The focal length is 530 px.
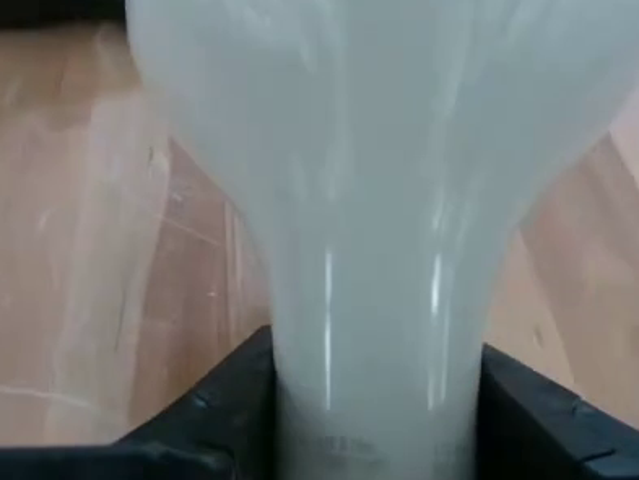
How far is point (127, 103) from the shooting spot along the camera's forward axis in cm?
19.4

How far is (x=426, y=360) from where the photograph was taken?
76 mm

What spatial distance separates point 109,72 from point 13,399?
0.423 feet

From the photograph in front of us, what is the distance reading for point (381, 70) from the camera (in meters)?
0.073

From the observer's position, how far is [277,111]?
7.7cm

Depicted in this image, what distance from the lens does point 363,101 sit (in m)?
0.074

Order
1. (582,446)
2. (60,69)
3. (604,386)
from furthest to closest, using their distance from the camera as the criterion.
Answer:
1. (60,69)
2. (604,386)
3. (582,446)

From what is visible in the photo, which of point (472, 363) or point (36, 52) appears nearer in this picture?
point (472, 363)

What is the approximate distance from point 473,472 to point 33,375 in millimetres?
112

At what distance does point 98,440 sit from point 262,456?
0.069 m

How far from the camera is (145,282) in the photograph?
0.500 ft

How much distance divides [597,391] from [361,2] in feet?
0.411

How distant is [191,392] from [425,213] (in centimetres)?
4.3

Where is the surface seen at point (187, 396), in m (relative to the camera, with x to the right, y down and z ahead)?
(-0.019, 0.023, 0.075)

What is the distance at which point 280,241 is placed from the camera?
80 mm

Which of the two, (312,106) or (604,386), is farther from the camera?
(604,386)

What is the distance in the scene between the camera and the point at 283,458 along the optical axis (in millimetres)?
80

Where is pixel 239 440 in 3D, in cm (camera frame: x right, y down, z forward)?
(-1.0, 2.5, 6.5)

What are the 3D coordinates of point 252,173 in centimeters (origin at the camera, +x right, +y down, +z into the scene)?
(-1.0, -1.0, 8.1)

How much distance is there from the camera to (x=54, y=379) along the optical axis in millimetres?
133

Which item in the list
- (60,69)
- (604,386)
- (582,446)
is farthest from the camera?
(60,69)

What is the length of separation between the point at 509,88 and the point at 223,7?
0.041 metres

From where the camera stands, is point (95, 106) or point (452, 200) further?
point (95, 106)
